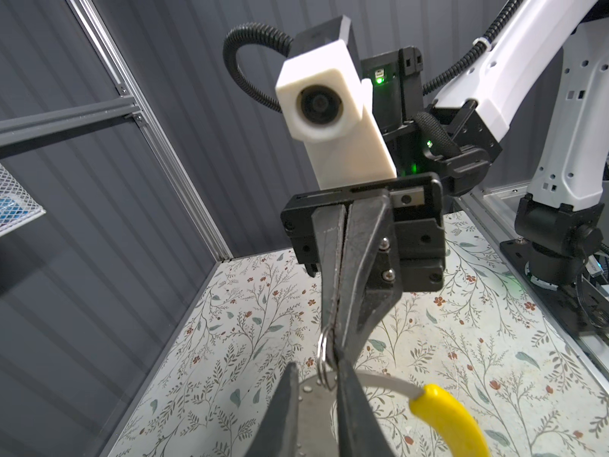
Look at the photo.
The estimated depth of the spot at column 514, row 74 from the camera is 22 centimetres.
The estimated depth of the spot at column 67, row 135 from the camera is 51 centimetres.
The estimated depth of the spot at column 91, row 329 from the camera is 49 centimetres.
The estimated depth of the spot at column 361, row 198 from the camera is 15 centimetres.
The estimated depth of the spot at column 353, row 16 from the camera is 52 centimetres.
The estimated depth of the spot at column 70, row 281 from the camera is 47 centimetres.
